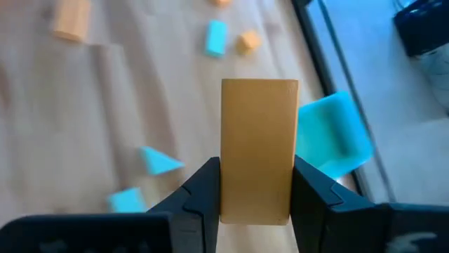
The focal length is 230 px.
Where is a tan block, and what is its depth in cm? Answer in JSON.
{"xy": [259, 101], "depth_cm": 8.6}
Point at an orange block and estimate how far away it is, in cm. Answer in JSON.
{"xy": [71, 28], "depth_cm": 29.9}
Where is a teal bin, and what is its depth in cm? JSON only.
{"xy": [334, 147], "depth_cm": 45.2}
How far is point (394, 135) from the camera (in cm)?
192.6
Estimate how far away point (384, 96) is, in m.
1.99
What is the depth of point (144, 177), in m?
0.31
